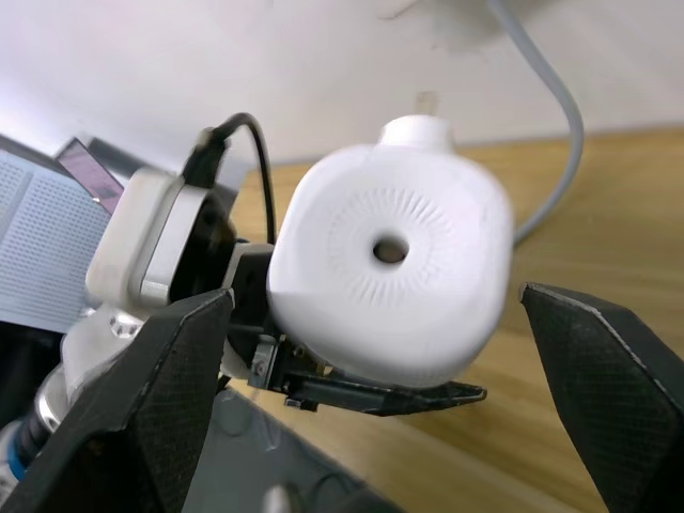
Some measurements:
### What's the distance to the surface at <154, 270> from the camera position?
~12.3 cm

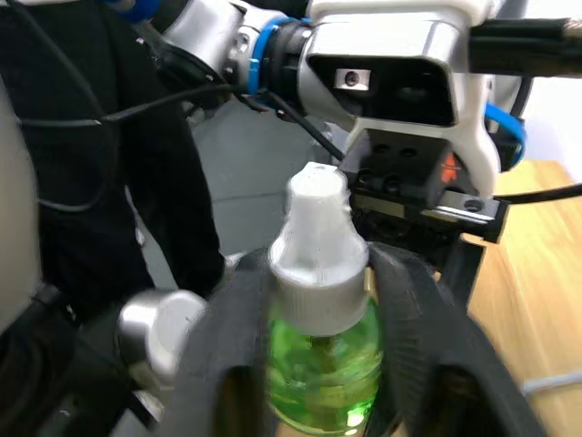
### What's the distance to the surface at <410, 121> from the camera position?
~13.2 cm

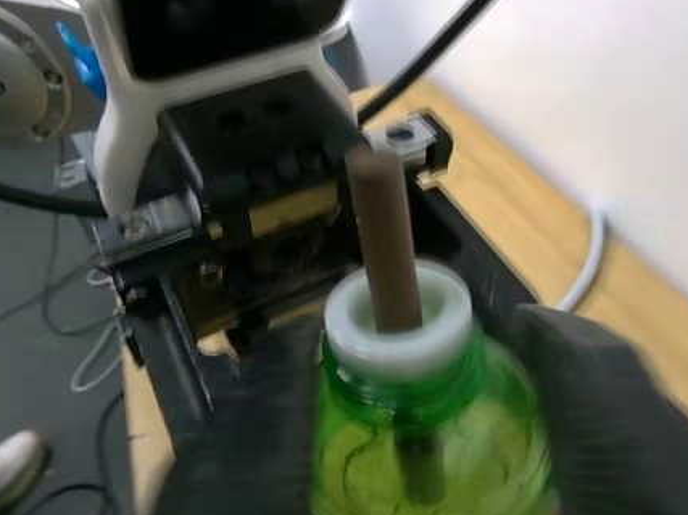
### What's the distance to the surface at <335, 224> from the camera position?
~13.5 cm

